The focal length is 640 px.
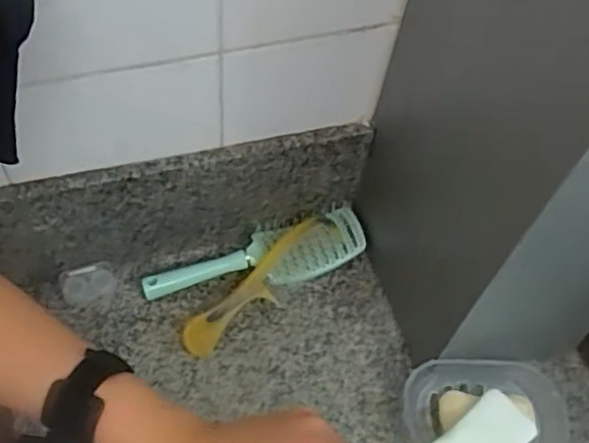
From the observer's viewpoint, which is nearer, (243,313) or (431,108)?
(431,108)

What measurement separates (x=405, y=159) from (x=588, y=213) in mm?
230

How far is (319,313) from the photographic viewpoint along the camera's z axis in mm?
695

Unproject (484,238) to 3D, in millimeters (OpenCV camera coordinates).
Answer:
(190, 19, 651)

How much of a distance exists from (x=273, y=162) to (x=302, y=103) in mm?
65

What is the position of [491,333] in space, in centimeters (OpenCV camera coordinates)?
(18.3, 10.6, 60.1)

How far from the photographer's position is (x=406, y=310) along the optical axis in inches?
28.00

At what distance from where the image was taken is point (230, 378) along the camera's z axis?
2.110 feet

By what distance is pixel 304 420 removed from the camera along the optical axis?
359 mm

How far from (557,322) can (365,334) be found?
0.190 metres

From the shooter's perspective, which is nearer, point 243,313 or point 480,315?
point 480,315

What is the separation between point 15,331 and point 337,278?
1.334ft

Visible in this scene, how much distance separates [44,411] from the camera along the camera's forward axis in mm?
378

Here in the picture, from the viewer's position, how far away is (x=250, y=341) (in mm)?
667

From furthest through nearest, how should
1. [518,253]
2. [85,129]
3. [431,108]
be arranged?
[431,108]
[85,129]
[518,253]

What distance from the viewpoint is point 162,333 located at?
66.0cm

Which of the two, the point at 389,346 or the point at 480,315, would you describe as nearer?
the point at 480,315

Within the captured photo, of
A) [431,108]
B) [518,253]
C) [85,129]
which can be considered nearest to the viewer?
[518,253]

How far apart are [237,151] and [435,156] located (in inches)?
7.66

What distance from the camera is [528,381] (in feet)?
2.055

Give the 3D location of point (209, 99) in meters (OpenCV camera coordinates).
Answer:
(-0.078, -0.108, 0.576)

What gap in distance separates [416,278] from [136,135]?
0.336 meters

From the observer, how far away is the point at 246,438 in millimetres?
359
